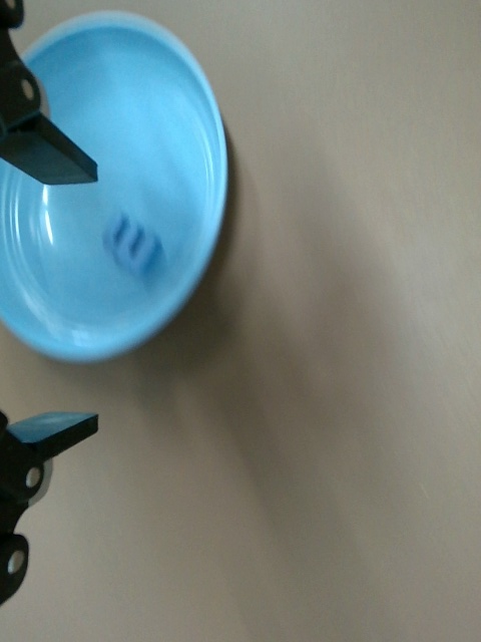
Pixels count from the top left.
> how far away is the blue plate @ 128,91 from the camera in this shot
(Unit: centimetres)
23.6 cm
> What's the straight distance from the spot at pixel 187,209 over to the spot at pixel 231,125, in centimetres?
5.4 cm
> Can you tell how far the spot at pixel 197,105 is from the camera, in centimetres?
21.1 cm
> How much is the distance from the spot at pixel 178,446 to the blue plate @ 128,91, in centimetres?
21.9 cm
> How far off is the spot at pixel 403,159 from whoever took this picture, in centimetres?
18.7 cm
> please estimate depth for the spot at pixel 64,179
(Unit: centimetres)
14.4 cm
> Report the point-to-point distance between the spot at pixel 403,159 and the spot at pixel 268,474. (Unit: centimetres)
17.7 cm
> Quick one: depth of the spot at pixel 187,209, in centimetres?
22.2 cm
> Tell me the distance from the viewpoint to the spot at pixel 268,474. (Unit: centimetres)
21.4 cm
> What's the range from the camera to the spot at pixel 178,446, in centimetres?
23.5 cm
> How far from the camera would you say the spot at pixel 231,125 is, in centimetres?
22.0 cm
